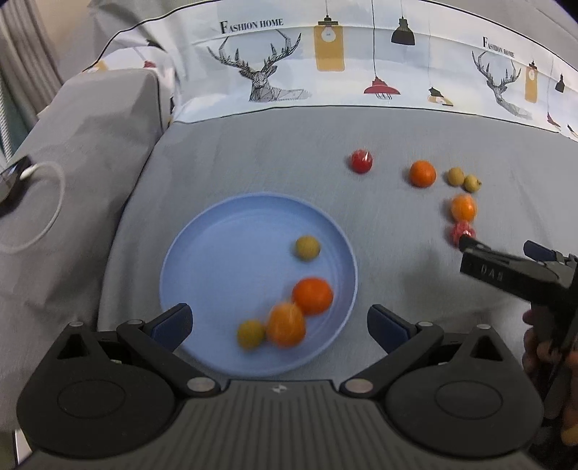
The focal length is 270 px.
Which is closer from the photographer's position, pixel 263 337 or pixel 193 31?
pixel 263 337

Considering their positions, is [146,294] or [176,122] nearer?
[146,294]

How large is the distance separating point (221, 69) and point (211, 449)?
60.0 centimetres

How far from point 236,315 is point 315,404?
0.21 meters

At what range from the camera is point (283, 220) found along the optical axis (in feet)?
1.01

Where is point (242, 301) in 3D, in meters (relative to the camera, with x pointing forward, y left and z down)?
(0.264, 0.040, 0.060)

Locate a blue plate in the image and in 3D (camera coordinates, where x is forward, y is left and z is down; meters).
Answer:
[217,253], at (0.292, 0.072, 0.014)

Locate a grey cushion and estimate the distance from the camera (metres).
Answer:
(90,152), 0.252 metres

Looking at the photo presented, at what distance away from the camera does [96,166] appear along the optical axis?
0.26 meters

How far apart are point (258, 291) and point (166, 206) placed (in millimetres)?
184

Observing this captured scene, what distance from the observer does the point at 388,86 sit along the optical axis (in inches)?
18.63

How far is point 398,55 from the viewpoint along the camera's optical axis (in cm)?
44.4

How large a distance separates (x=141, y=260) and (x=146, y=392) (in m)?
0.28

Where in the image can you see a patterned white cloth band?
(325, 72)

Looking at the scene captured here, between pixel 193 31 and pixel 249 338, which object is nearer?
pixel 249 338

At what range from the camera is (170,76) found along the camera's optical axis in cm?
44.3

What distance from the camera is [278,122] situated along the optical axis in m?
0.43

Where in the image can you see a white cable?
(63, 186)

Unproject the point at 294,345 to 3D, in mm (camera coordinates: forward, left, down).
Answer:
(225, -11, 91)

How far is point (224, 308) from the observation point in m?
0.26

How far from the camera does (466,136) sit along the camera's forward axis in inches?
15.30
